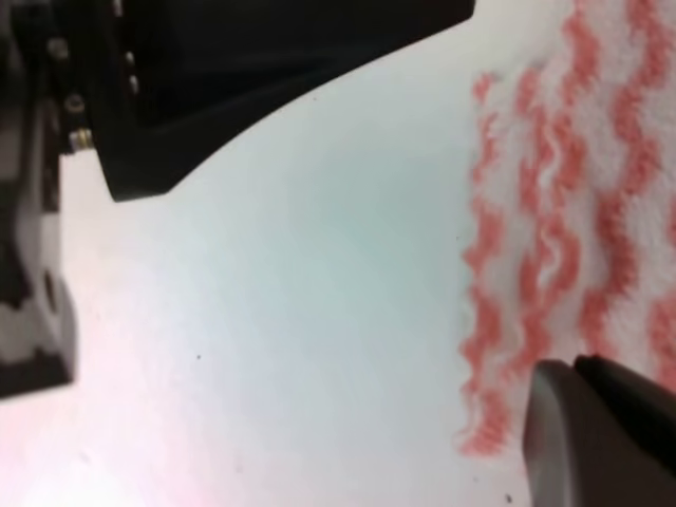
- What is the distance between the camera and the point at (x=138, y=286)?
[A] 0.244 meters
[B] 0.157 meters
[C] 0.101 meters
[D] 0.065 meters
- A
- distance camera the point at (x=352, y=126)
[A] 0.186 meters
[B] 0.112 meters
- A
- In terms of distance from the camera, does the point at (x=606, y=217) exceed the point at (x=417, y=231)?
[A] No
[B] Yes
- A
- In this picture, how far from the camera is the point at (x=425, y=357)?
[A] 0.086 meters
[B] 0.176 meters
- B
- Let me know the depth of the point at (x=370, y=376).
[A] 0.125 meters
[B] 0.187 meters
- B
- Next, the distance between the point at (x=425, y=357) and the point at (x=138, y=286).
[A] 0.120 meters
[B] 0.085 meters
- A
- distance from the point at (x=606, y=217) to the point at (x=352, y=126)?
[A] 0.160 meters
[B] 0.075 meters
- B
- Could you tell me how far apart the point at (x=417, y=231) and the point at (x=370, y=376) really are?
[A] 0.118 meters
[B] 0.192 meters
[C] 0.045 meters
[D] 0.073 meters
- C
